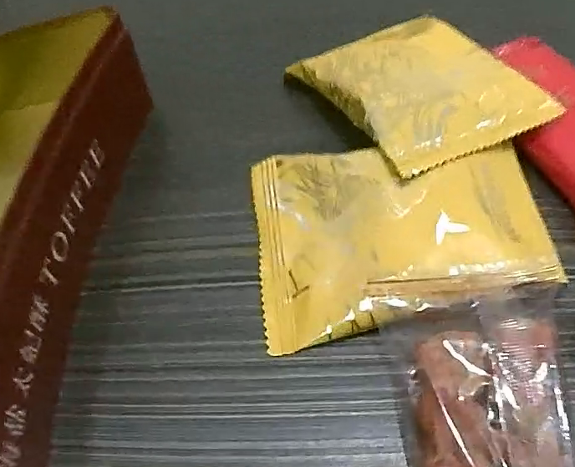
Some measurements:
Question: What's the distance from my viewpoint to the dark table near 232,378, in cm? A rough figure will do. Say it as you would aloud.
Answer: sixteen centimetres

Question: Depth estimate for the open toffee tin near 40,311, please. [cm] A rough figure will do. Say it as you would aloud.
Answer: sixteen centimetres

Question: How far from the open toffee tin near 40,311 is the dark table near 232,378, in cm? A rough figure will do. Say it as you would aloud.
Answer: seven centimetres

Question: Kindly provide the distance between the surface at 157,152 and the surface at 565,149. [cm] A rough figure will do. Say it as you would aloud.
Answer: seventeen centimetres

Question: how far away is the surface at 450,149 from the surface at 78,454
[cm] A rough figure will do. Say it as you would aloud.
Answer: sixteen centimetres

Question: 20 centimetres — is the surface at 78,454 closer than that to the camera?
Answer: yes

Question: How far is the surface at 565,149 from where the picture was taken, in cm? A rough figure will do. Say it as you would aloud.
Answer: seventeen centimetres

